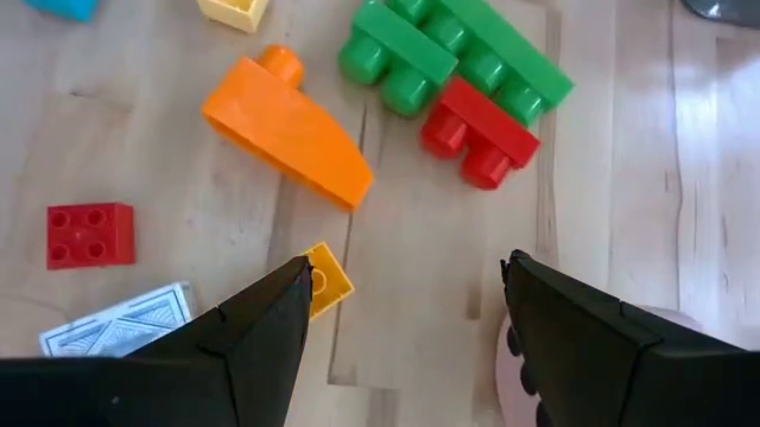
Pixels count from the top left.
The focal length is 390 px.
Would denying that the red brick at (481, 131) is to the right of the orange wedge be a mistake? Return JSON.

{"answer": "yes"}

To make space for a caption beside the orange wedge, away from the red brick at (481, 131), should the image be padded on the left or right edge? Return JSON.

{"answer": "left"}

